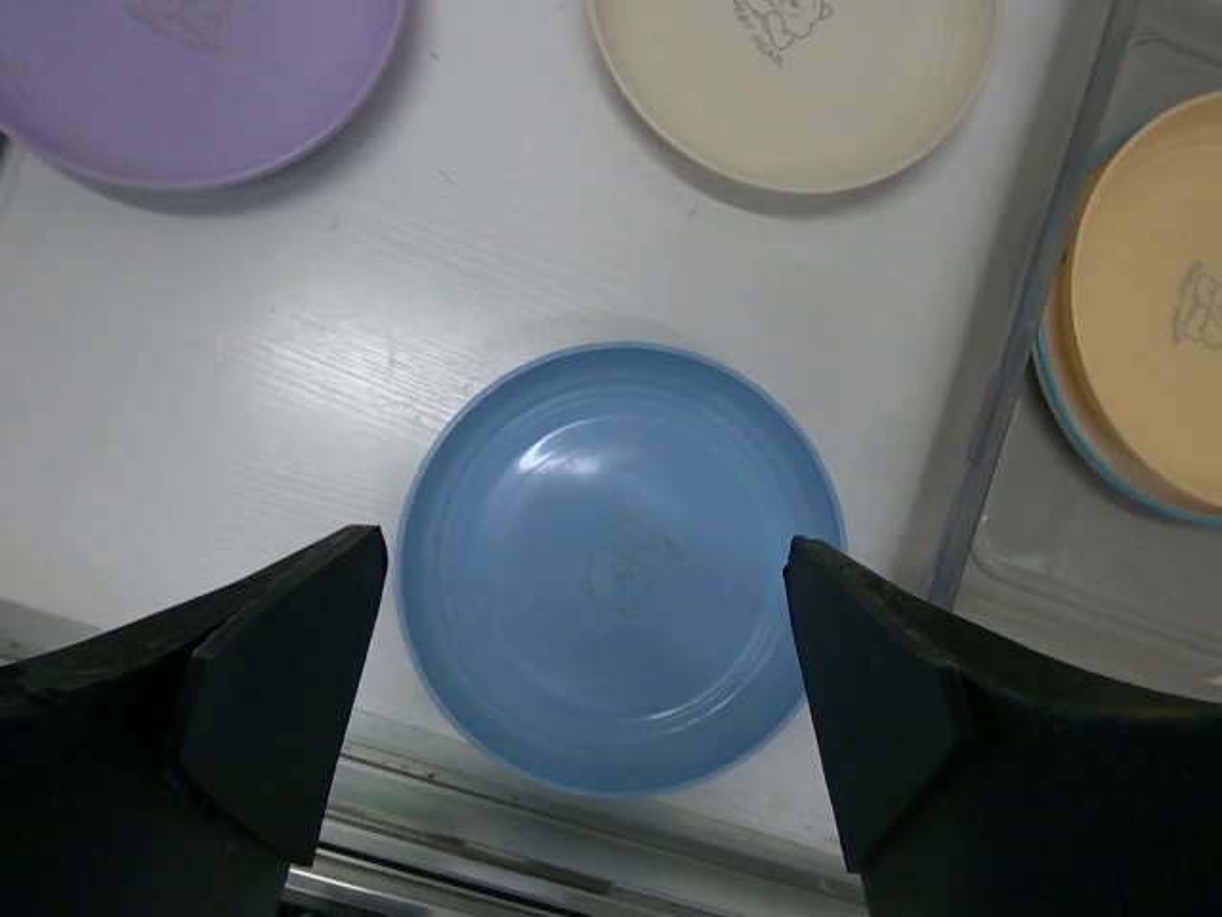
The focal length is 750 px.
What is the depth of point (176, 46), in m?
0.331
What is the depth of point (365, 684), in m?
0.341
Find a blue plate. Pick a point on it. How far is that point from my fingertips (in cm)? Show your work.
Where the fingertips would meet: at (580, 549), depth ≈ 14.9 cm
Blue plate: at (604, 514), depth ≈ 34.5 cm
Forward = object depth - fingertip depth = 34.5 - 14.9 = 19.6 cm
Right of the fingertips ≈ 0.3 cm
Down from the fingertips ≈ 0.6 cm
Straight-line distance = √(forward² + right² + down²) = √(19.6² + 0.3² + 0.6²) = 19.6 cm
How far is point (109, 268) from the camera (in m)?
0.330
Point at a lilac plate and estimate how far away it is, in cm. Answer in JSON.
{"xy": [138, 94], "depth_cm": 32.8}
